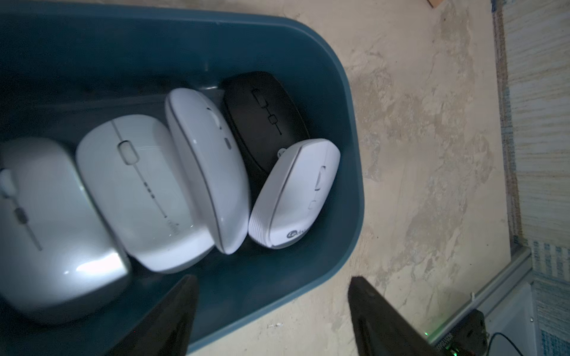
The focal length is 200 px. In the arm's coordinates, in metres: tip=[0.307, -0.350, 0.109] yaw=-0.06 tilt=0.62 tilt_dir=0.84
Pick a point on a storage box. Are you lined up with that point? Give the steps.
Storage box: pixel (93, 63)
Going straight down, the gripper lands at: (235, 234)
Offset right in the image ≈ -0.086 m
Offset up in the image ≈ 0.108 m
Image right, in the arm's axes = (cos(yaw), sin(yaw)) = (cos(-0.06), sin(-0.06)) = (0.998, -0.060)
Image up, in the arm's axes = (-sin(yaw), cos(yaw)) = (0.060, 0.998)
Move = offset right × image right + offset up × image up = -0.086 × (0.998, -0.060) + 0.108 × (0.060, 0.998) = (-0.079, 0.113) m
Goal = tip + move = (0.307, -0.350) + (-0.079, 0.113) = (0.228, -0.237) m
Length of the move = √((-0.079)² + 0.113²) = 0.138 m
Lined up (within 0.02 m)? 0.138 ≥ 0.02, so no
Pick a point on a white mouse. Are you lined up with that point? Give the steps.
White mouse: pixel (131, 172)
Going straight down, the gripper lands at: (235, 234)
Offset right in the image ≈ -0.070 m
Offset up in the image ≈ 0.052 m
Image right, in the arm's axes = (cos(yaw), sin(yaw)) = (cos(-0.06), sin(-0.06)) = (0.998, -0.060)
Image up, in the arm's axes = (-sin(yaw), cos(yaw)) = (0.060, 0.998)
Move = offset right × image right + offset up × image up = -0.070 × (0.998, -0.060) + 0.052 × (0.060, 0.998) = (-0.067, 0.056) m
Goal = tip + move = (0.307, -0.350) + (-0.067, 0.056) = (0.240, -0.294) m
Length of the move = √((-0.067)² + 0.056²) = 0.087 m
Lined up (within 0.02 m)? 0.087 ≥ 0.02, so no
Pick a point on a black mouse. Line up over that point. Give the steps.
Black mouse: pixel (264, 119)
Going straight down, the gripper lands at: (235, 234)
Offset right in the image ≈ 0.017 m
Offset up in the image ≈ 0.090 m
Image right, in the arm's axes = (cos(yaw), sin(yaw)) = (cos(-0.06), sin(-0.06)) = (0.998, -0.060)
Image up, in the arm's axes = (-sin(yaw), cos(yaw)) = (0.060, 0.998)
Move = offset right × image right + offset up × image up = 0.017 × (0.998, -0.060) + 0.090 × (0.060, 0.998) = (0.022, 0.089) m
Goal = tip + move = (0.307, -0.350) + (0.022, 0.089) = (0.329, -0.261) m
Length of the move = √(0.022² + 0.089²) = 0.092 m
Lined up before the move (within 0.02 m)? 0.092 ≥ 0.02, so no
